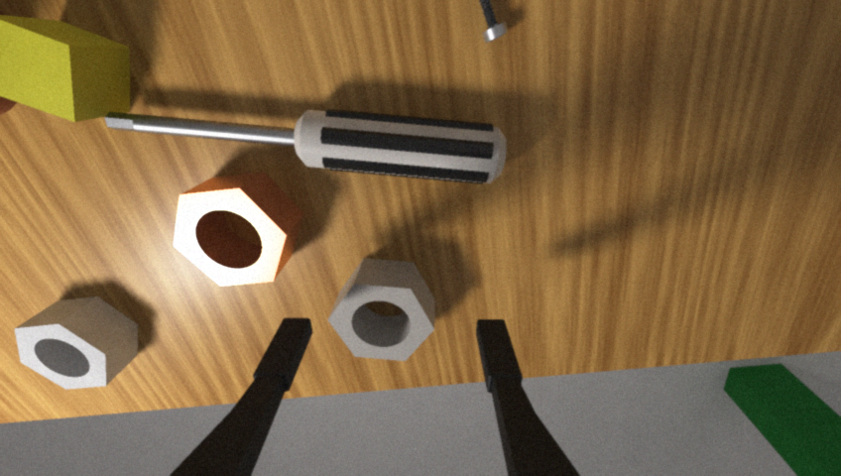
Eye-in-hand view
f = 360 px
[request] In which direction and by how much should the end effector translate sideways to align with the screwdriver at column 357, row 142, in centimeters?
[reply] 1.0 cm to the left
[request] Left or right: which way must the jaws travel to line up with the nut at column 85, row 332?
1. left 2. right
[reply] 1.
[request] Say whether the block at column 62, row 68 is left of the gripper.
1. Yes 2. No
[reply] 1.
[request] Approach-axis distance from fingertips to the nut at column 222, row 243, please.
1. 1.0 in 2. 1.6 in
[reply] 1.
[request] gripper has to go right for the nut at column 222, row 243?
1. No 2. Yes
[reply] 1.
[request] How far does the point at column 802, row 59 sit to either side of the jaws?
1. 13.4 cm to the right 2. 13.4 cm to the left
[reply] 1.
